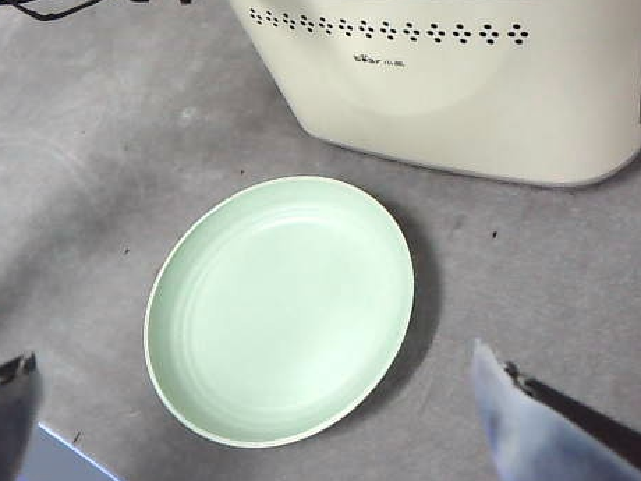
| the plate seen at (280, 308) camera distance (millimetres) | 441 |
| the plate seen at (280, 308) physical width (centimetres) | 19.7 |
